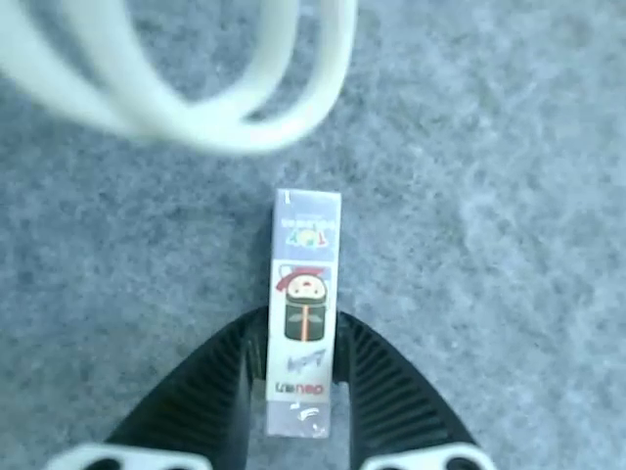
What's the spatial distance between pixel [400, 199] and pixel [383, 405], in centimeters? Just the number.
5.6
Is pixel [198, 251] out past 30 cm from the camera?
no
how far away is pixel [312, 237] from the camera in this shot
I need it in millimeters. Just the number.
103
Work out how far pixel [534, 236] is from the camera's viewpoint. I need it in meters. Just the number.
0.125
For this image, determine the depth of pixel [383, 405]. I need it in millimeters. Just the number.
89
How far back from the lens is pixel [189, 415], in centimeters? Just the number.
8.4
